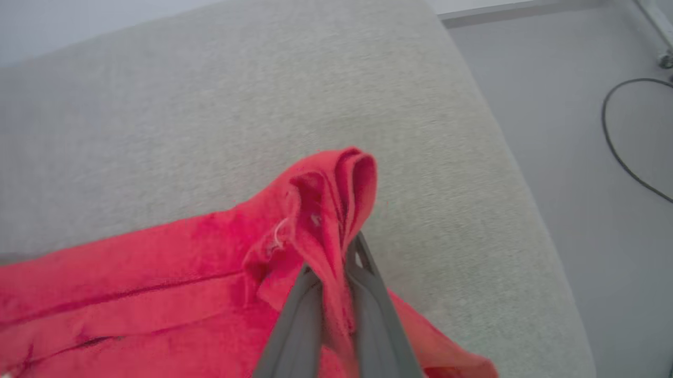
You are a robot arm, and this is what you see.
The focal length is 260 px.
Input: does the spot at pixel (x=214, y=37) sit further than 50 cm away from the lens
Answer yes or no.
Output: No.
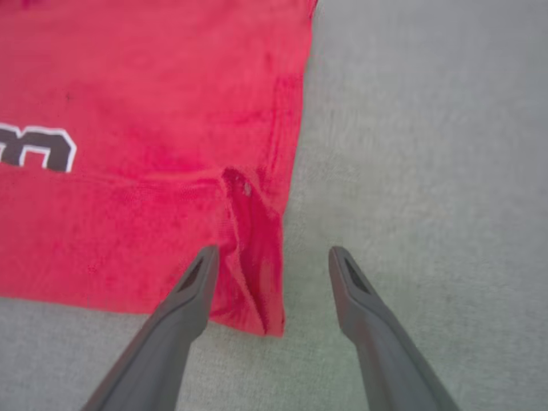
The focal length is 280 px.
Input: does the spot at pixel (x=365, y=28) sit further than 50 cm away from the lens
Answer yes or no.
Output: No.
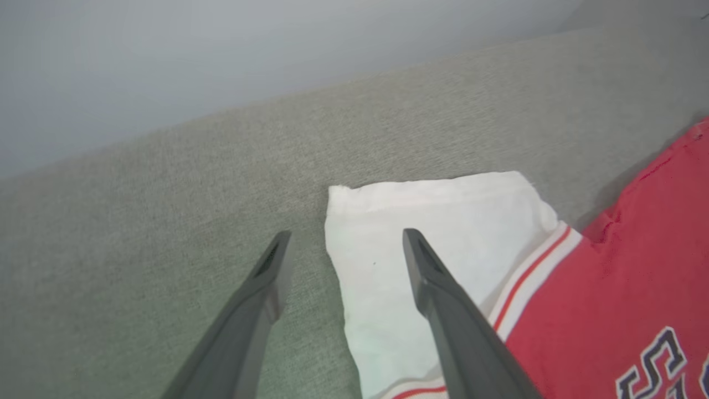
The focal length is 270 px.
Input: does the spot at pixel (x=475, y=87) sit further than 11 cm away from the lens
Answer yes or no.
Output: Yes.
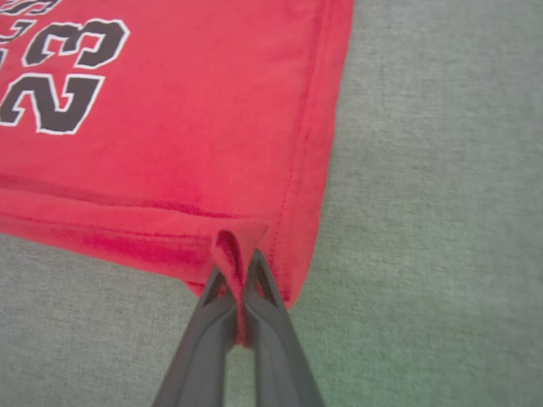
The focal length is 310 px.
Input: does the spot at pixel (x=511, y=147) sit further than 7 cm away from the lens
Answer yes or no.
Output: Yes.
